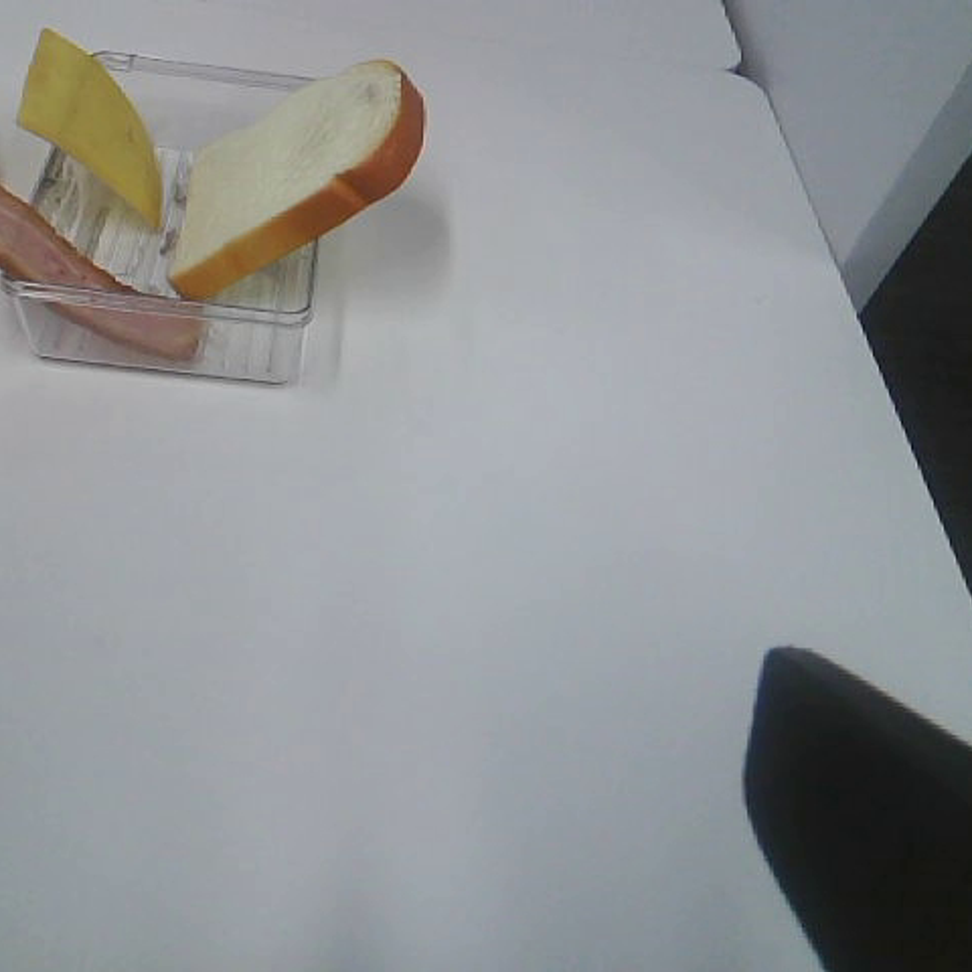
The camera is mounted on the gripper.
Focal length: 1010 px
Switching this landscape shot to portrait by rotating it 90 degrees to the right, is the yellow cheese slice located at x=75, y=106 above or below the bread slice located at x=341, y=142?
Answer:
Above.
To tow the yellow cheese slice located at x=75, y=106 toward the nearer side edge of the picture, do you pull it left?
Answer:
Yes.
